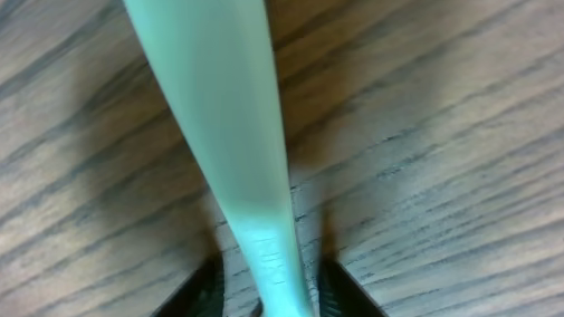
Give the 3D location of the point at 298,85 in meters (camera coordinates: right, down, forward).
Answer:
(0.003, -0.014, 0.071)

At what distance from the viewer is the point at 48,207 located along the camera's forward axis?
83 mm

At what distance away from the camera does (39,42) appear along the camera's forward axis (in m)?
0.06

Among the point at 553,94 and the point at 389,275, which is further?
the point at 389,275

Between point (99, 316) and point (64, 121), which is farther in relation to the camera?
point (99, 316)

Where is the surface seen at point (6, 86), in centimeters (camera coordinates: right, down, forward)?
(-5.5, -1.4, 6.8)

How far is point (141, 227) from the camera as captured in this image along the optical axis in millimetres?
87

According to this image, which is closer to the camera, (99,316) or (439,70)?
(439,70)

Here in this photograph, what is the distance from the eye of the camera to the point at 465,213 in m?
0.09

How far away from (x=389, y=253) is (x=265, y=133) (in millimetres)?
48

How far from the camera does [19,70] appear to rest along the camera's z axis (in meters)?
0.07

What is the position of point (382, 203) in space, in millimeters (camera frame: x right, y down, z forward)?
(23, 11, 86)

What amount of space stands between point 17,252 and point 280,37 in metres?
0.09

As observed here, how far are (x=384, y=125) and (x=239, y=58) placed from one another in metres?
0.03

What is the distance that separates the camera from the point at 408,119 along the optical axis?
0.08 metres

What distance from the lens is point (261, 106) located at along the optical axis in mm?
68

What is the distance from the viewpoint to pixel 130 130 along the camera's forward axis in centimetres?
7.4

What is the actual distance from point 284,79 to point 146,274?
63 mm

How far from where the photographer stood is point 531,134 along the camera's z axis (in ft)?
0.26

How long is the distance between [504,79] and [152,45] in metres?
0.07

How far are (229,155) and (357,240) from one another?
41 millimetres
